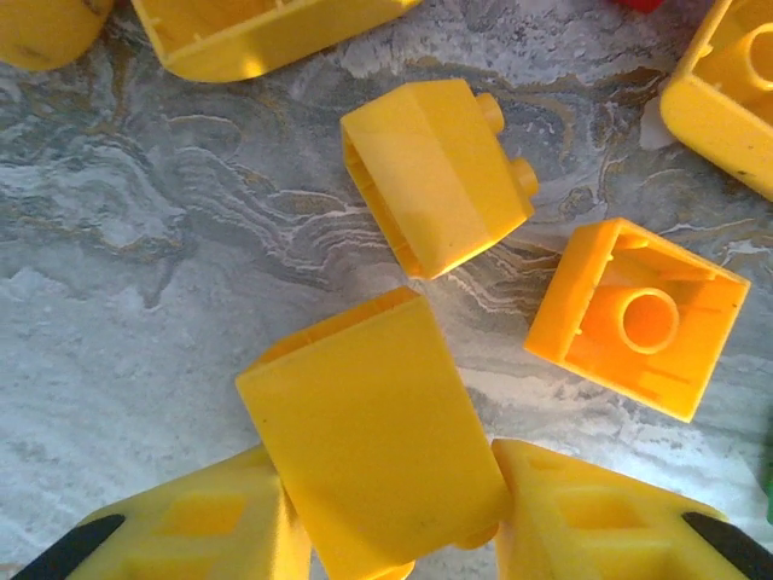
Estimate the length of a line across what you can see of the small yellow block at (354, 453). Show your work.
True size ≈ 3.1 cm
Endpoints: (285, 484), (469, 403)
Size in pixels = √((469 - 285)² + (484 - 403)²) = 201 px
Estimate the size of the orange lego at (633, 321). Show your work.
True size ≈ 3.1 cm
Endpoints: (605, 386), (669, 241)
Size in pixels = √((669 - 605)² + (386 - 241)²) = 158 px
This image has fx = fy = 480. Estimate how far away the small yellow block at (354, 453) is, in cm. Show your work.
Distance = focal length × true size / size in pixels = 480 × 3.1 / 201 = 7.4 cm
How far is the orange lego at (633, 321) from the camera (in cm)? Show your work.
Distance = focal length × true size / size in pixels = 480 × 3.1 / 158 = 9.4 cm
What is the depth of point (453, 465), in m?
0.07
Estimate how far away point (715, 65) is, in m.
0.10
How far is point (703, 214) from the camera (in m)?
0.12
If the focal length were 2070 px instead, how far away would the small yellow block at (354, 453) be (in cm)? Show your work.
Distance = focal length × true size / size in pixels = 2070 × 3.1 / 201 = 31.9 cm
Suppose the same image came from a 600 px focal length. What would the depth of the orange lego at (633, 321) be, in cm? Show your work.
Distance = focal length × true size / size in pixels = 600 × 3.1 / 158 = 11.8 cm
